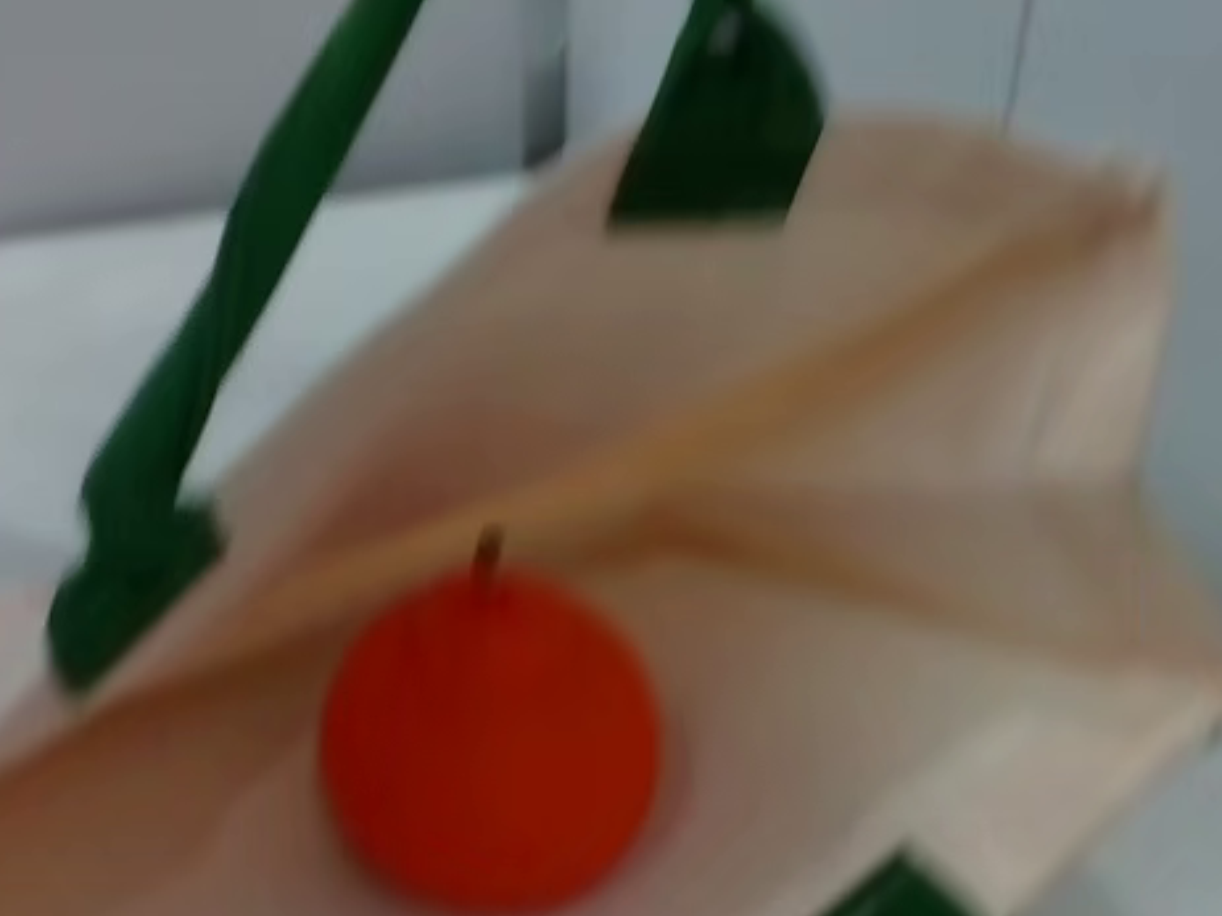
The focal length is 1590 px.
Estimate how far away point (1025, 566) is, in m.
0.40
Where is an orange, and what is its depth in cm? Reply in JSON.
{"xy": [489, 740], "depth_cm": 37.9}
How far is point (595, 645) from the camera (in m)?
0.39
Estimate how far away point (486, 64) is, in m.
0.89
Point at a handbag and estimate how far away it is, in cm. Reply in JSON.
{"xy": [906, 368], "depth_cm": 39.3}
